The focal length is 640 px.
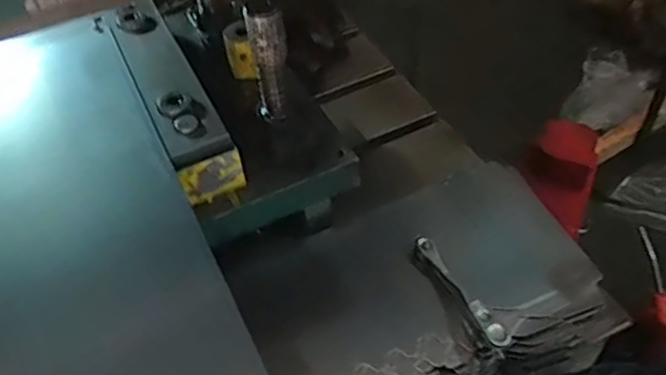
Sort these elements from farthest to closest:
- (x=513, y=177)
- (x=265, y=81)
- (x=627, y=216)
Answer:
(x=627, y=216) > (x=513, y=177) > (x=265, y=81)

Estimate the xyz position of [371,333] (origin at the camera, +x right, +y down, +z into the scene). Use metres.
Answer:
(0.044, 0.164, 0.722)

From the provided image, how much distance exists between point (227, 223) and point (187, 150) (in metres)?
0.101

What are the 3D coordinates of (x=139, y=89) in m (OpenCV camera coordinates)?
(-0.220, -0.111, 0.731)

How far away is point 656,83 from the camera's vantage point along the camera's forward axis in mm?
2485

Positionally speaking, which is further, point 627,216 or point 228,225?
point 627,216

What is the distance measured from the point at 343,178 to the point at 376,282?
0.415ft

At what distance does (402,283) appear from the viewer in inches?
29.13

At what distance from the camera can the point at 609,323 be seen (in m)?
0.848

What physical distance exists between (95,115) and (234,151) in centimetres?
16.6

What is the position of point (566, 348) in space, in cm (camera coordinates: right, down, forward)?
(27.5, 18.9, 75.8)

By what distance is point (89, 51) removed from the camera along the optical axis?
2.550ft

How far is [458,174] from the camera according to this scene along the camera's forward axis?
30.48 inches

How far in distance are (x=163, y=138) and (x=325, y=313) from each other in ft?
0.886

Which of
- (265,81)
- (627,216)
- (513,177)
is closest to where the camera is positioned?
(265,81)

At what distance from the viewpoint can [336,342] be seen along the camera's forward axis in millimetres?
726

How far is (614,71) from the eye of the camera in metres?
2.630

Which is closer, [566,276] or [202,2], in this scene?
[566,276]

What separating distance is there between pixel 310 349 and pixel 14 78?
0.471m

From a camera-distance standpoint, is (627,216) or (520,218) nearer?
(520,218)

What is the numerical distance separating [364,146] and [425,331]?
425mm

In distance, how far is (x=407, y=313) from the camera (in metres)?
0.720

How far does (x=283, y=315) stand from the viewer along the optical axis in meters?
0.746
